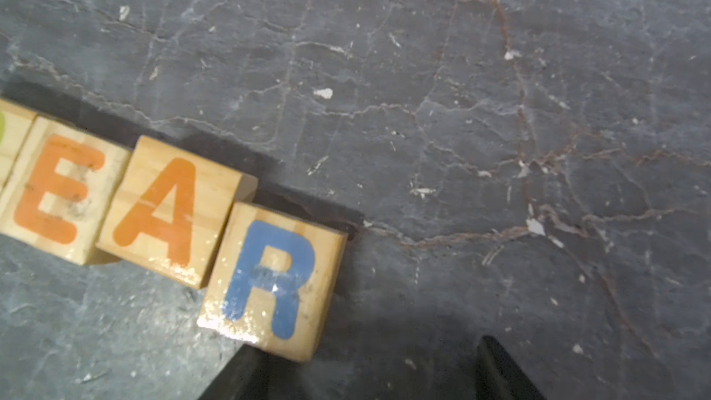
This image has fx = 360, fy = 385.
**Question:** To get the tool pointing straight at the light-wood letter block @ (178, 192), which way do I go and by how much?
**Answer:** 51 mm to the left / 39 mm up

